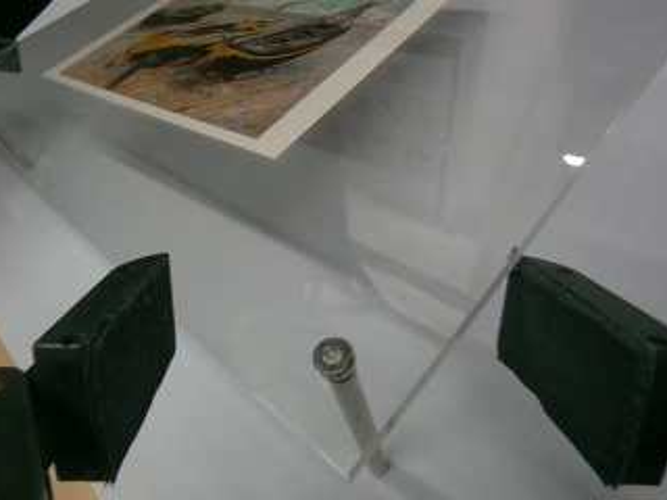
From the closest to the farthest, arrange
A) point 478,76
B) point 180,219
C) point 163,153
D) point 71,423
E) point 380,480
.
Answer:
point 71,423, point 380,480, point 478,76, point 180,219, point 163,153

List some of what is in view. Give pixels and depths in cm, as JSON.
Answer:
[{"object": "panel", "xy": [440, 157], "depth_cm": 17.6}, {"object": "corner pin", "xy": [332, 355], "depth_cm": 8.3}]

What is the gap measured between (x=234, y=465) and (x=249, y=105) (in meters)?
0.122

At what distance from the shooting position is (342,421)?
0.142m

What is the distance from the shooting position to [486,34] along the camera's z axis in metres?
0.197

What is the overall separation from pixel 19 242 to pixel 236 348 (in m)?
0.181

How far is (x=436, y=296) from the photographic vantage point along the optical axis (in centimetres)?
15.1

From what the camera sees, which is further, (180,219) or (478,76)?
(180,219)

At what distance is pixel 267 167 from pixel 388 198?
0.064 m

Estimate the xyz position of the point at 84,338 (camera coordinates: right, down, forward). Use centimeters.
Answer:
(-3.4, 1.2, 5.9)

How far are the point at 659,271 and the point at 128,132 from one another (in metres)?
0.268

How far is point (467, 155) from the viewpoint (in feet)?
0.565

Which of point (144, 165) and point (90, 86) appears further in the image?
point (144, 165)

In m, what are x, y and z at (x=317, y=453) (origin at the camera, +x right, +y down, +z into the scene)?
(-0.005, 0.063, 0.140)

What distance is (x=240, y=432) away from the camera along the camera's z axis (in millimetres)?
152

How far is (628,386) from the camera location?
0.218 feet

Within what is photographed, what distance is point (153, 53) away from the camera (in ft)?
0.678

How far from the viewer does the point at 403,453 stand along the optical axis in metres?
0.132
